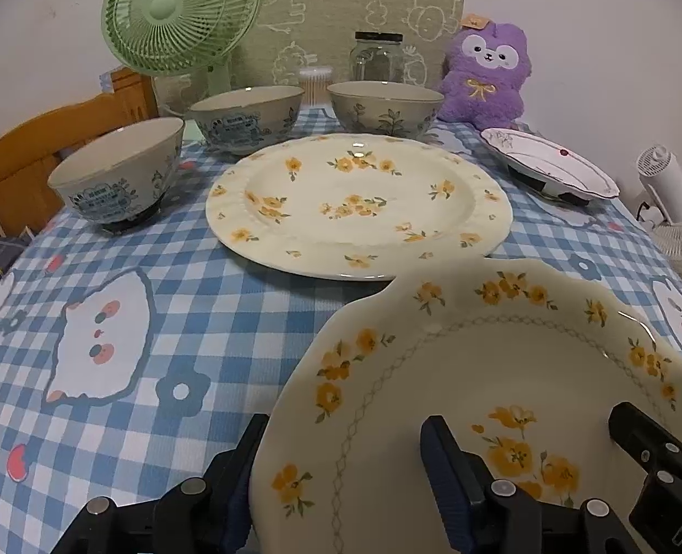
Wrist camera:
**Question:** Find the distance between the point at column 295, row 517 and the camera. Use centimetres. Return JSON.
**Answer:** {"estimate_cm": 7.7}

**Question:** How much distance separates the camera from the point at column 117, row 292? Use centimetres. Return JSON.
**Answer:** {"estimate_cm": 19.3}

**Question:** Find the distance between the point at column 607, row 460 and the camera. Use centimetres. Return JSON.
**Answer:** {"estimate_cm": 10.0}

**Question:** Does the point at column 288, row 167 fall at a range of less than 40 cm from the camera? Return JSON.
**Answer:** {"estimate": true}

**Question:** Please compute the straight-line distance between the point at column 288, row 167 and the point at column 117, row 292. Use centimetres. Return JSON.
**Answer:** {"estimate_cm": 16.3}

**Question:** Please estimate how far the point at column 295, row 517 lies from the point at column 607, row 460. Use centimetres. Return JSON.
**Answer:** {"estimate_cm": 13.7}

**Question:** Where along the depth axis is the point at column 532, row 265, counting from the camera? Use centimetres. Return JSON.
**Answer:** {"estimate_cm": 15.3}

